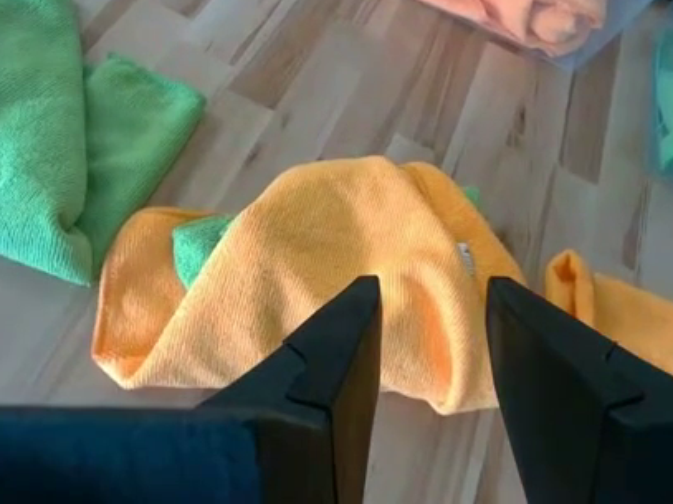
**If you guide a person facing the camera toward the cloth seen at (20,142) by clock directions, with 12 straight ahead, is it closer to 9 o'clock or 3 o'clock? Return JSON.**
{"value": "3 o'clock"}

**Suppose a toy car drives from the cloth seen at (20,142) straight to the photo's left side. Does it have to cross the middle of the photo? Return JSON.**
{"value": "no"}

